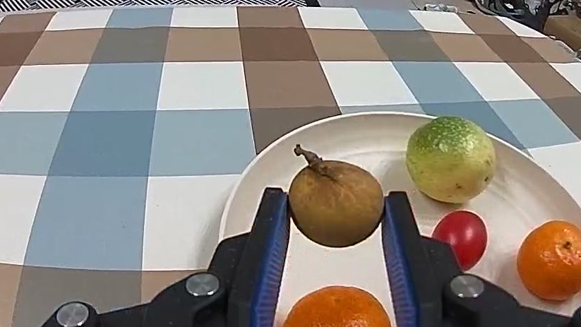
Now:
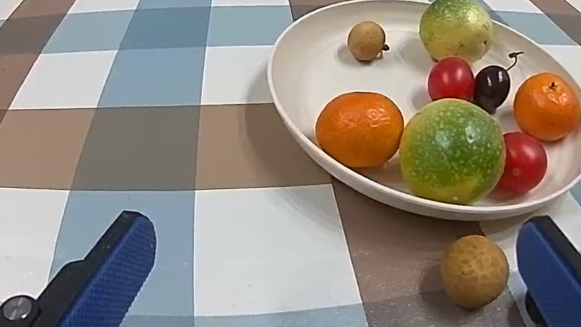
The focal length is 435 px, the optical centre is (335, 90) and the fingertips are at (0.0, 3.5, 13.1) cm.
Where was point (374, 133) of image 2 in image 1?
out of view
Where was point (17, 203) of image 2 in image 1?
out of view
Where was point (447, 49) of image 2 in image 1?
[441, 191]
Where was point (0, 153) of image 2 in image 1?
out of view
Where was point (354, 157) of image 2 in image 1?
out of view
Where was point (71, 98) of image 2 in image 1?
out of view
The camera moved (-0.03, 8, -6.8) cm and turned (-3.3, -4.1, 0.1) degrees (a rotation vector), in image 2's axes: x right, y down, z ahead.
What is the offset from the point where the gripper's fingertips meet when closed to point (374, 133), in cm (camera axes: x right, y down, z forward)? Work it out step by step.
In image 1: out of view, so can't triangulate
Depth ≈ 24.2 cm
Right of the camera = (x - centre x) × depth / focal length = (374 - 335) × 24.2 / 435 = 2.2 cm
Down from the camera = (y - centre y) × depth / focal length = (133 - 90) × 24.2 / 435 = 2.4 cm
From the fingertips = (right, down, depth) - fingertips = (2.2, 2.4, 24.2) - (0.0, 3.5, 13.1) = (2.2, -1.1, 11.1) cm
Would the fingertips close on that exact spot? no
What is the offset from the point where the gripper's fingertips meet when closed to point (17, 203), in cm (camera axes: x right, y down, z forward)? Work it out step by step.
In image 1: out of view, so can't triangulate
Depth ≈ 20.0 cm
Right of the camera ≈ -18.8 cm
Down from the camera ≈ 6.7 cm
From the fingertips = (right, down, depth) - fingertips = (-18.8, 6.7, 20.0) - (0.0, 3.5, 13.1) = (-18.8, 3.2, 6.9) cm
Would the fingertips close on that exact spot? no
